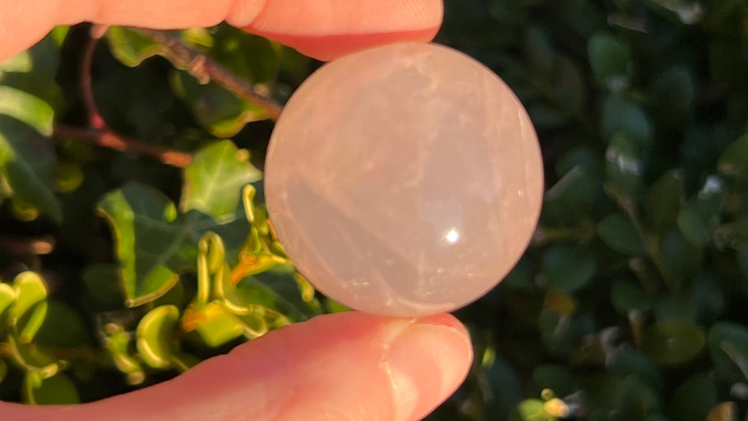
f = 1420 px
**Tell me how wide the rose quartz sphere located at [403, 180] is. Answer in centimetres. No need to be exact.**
3 centimetres

